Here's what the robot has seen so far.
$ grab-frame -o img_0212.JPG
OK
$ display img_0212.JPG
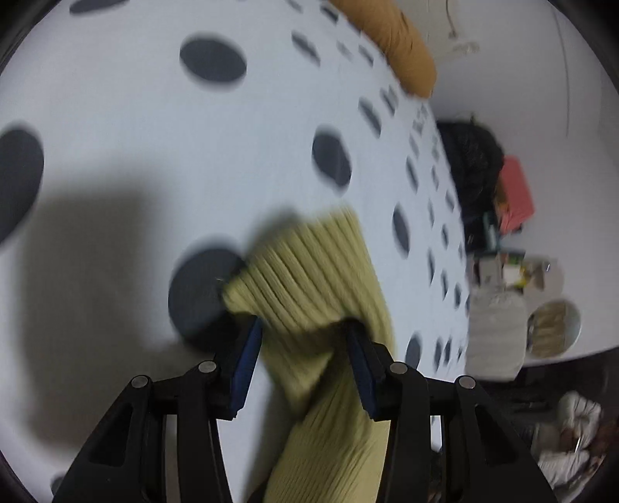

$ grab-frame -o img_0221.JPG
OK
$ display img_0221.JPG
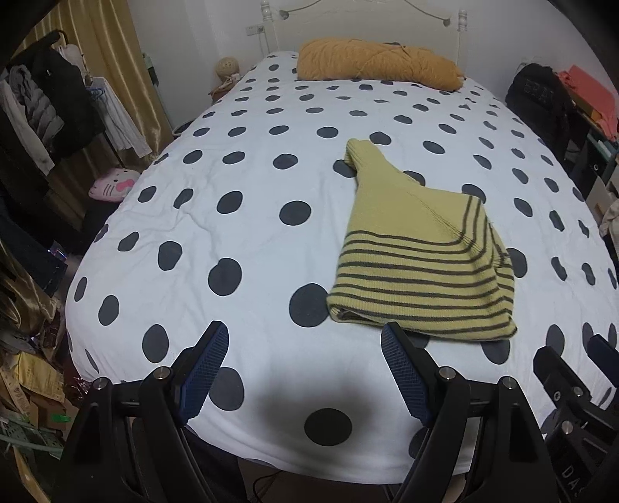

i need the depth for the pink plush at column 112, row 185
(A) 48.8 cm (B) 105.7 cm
B
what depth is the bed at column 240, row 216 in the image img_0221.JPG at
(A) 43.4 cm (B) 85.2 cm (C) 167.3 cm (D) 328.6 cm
A
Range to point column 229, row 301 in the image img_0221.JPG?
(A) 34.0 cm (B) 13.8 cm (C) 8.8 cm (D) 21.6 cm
A
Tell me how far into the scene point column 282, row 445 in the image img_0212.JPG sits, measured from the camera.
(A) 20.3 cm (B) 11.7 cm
B
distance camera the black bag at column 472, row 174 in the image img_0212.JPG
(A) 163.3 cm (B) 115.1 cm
B
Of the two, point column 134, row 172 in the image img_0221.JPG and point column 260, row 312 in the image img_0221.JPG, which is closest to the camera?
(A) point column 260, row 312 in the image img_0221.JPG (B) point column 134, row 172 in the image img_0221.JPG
A
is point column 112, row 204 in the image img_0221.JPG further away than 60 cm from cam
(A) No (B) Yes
B
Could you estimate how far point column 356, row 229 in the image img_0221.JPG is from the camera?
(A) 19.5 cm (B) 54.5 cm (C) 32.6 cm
C
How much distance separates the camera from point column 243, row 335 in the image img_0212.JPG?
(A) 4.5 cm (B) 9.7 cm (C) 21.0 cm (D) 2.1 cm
B
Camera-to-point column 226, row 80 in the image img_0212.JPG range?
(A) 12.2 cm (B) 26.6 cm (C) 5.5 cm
A
